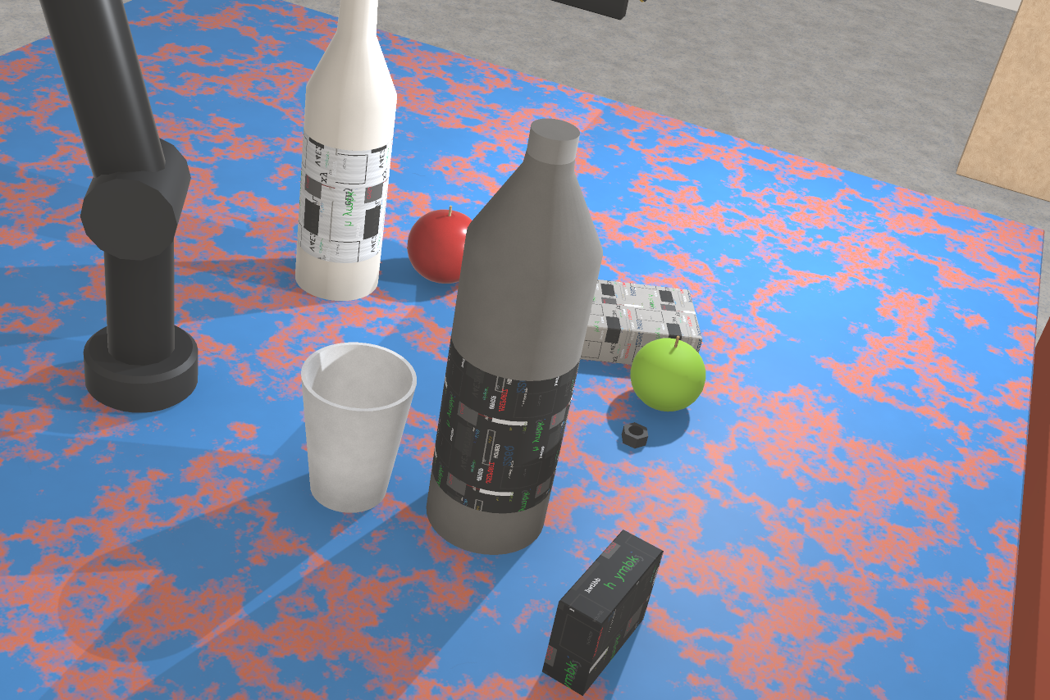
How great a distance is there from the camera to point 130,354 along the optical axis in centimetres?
94.2

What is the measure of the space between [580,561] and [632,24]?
342.8cm

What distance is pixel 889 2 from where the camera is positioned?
15.486 ft

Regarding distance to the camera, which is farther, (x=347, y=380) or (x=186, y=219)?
(x=186, y=219)

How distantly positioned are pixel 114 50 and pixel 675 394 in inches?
19.83

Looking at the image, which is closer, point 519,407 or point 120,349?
point 519,407

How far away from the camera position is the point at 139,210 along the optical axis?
861mm

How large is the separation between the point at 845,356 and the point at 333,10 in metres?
2.93

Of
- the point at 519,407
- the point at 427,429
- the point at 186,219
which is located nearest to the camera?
the point at 519,407

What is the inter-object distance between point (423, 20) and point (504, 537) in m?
3.17

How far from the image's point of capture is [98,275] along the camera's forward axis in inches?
43.32

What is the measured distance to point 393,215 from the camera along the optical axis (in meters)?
1.27

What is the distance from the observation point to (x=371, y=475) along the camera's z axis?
882 millimetres

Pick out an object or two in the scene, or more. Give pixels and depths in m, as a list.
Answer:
- bottle (514, 350): 0.789 m
- cup (352, 434): 0.849 m

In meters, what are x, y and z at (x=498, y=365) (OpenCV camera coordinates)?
(-0.017, 0.010, 0.797)

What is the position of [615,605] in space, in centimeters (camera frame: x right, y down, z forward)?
(5.6, 15.8, 77.4)

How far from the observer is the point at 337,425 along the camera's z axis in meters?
0.84

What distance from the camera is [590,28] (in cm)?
399.3
